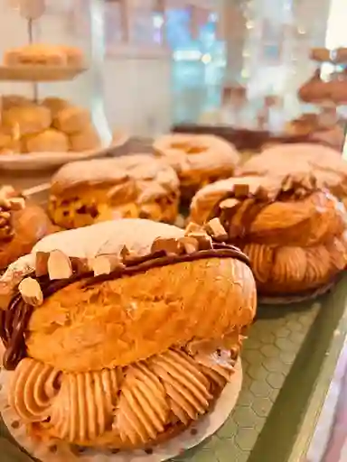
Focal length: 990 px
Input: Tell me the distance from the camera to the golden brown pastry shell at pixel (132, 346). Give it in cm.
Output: 36.0 centimeters
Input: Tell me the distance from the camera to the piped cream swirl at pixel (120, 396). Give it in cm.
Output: 35.7 centimeters
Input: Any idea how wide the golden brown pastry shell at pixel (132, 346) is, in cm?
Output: 9.9 centimeters
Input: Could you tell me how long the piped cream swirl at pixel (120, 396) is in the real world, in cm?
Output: 7.9 centimeters
